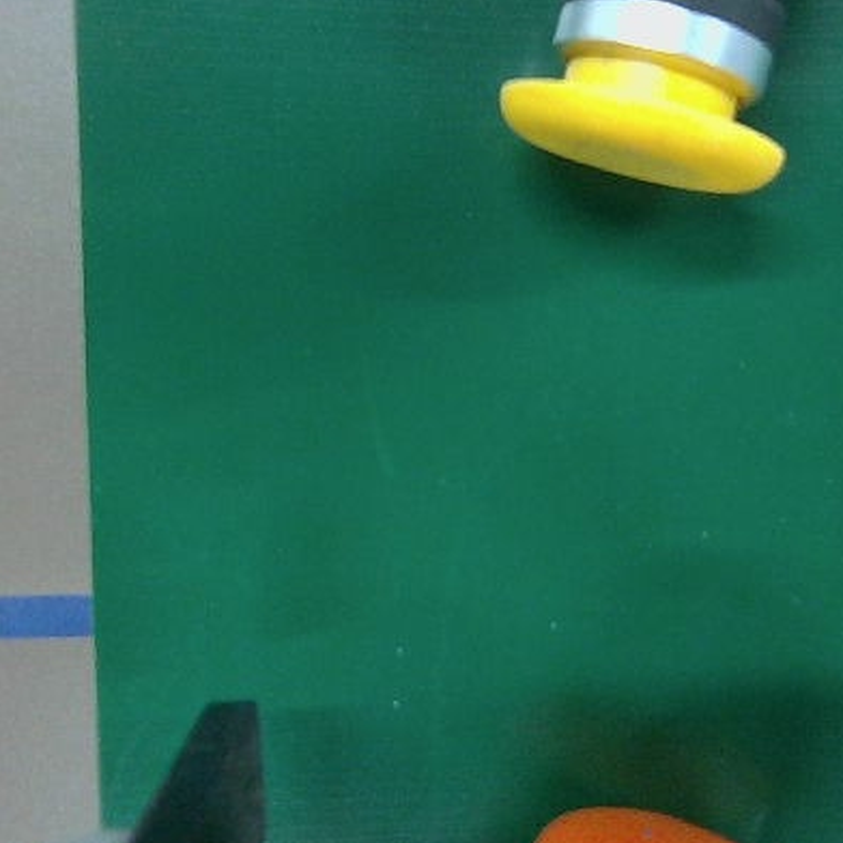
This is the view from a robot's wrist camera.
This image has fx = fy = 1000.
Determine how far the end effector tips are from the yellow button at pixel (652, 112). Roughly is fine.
10 centimetres
